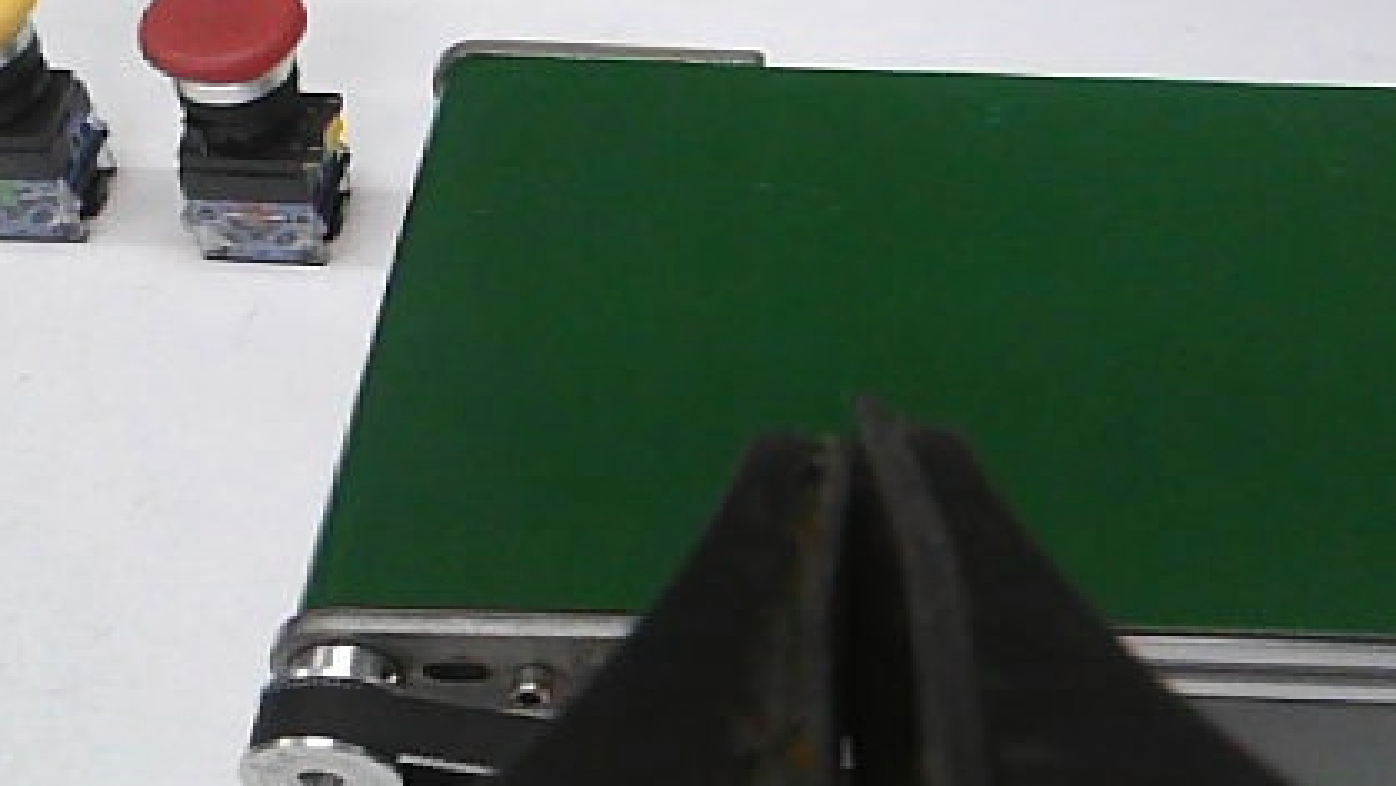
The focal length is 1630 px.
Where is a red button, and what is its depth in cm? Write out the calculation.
Pixel: (221, 28)
Opposite edges: (141, 26), (304, 26)
Apparent size = 304 − 141 = 163 px
Physical size ≈ 3.8 cm
Depth = focal length × physical size / apparent size = 1630 × 3.8 / 163 = 38.0 cm
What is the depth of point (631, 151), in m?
0.381
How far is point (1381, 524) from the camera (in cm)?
31.8
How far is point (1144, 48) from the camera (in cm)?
51.9
